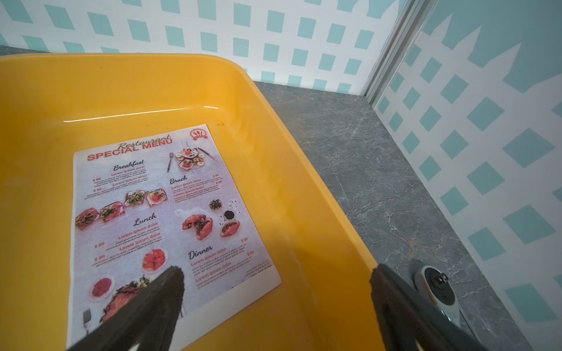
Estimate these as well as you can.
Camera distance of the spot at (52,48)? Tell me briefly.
Seen from the camera, the spot at (52,48) lies at a depth of 36.7 centimetres.
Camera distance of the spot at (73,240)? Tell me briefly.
Seen from the camera, the spot at (73,240) lies at a depth of 15.9 centimetres.
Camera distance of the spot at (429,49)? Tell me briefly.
Seen from the camera, the spot at (429,49) lies at a depth of 33.5 centimetres.
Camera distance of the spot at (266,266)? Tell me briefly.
Seen from the camera, the spot at (266,266) lies at a depth of 17.2 centimetres.
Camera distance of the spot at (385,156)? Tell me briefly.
Seen from the camera, the spot at (385,156) lies at a depth of 31.7 centimetres.
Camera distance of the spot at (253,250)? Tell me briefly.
Seen from the camera, the spot at (253,250) lies at a depth of 17.9 centimetres.
